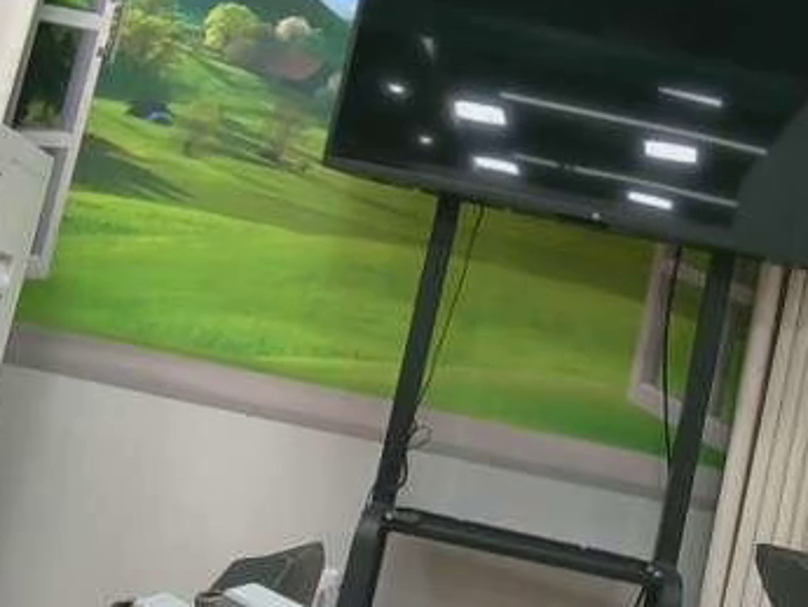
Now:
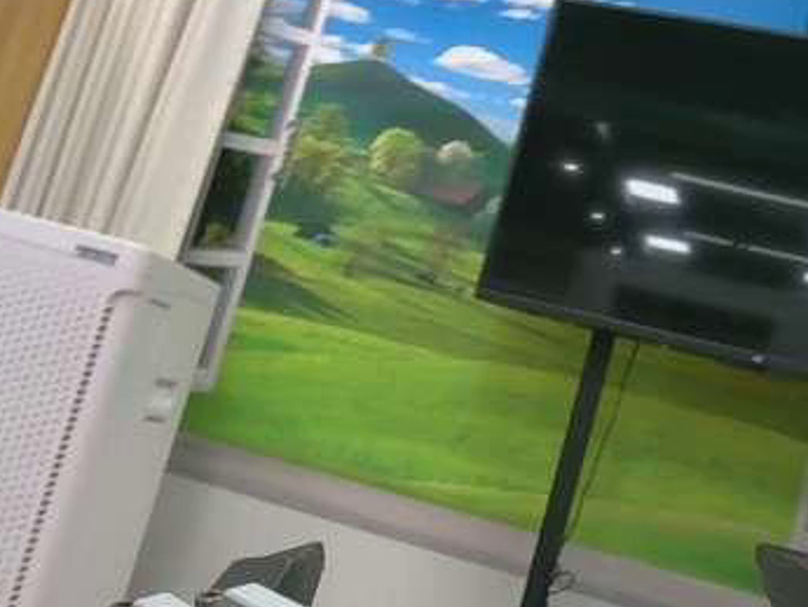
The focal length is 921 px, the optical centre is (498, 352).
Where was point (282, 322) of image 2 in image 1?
[119, 204]
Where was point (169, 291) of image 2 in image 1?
[0, 157]
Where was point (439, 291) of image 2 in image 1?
[282, 169]
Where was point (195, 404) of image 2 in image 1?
[31, 291]
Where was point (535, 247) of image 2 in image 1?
[380, 113]
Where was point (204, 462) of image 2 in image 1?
[45, 350]
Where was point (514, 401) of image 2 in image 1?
[363, 274]
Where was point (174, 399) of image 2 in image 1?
[10, 276]
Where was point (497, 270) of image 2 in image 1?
[344, 137]
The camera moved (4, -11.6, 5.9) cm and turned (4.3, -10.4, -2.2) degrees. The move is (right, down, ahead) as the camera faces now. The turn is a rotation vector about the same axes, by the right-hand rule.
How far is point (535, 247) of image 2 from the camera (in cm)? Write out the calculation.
Same point in image 1: (380, 113)
Lens distortion: small
Corrected for the turn = (380, 113) rotated by (-4.3, 10.4, 2.2) degrees = (556, 186)
Parallax in y = 186 - 247 = -61 px
Pixels from centre = 186 - 352 = -166 px
Depth = (focal length × move down - pixels from centre × move ahead) / parallax = (921 × (-11.6) - (-166) × 5.9) / (-61) = (-10683.6 - (-979.4)) / (-61) = -9704.2 / (-61) = 159.1 cm
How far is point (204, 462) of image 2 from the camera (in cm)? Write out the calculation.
Same point in image 1: (45, 350)
Lens distortion: small
Corrected for the turn = (45, 350) rotated by (-4.3, 10.4, 2.2) degrees = (236, 404)
Parallax in y = 404 - 462 = -58 px
Pixels from centre = 404 - 352 = 52 px
Depth = (focal length × move down - pixels from centre × move ahead) / parallax = (921 × (-11.6) - 52 × 5.9) / (-58) = (-10683.6 - 306.8) / (-58) = -10990.4 / (-58) = 189.5 cm
